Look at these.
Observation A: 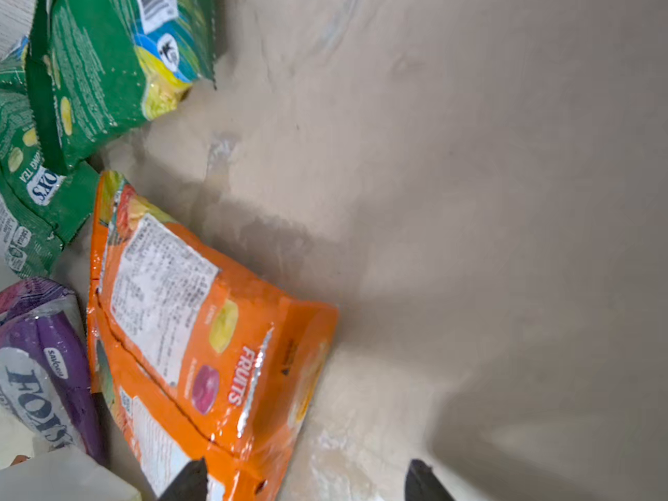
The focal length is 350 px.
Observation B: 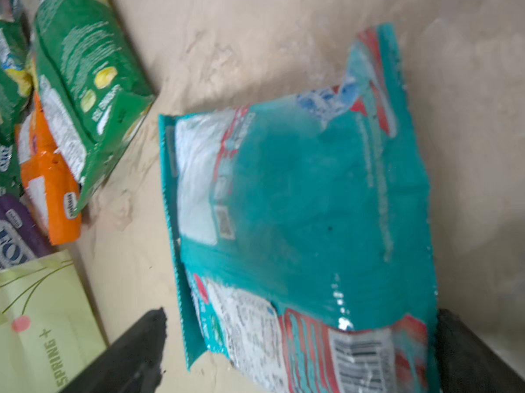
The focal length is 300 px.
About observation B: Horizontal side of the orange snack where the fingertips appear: right
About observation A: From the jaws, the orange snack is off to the left as seen in the photo.
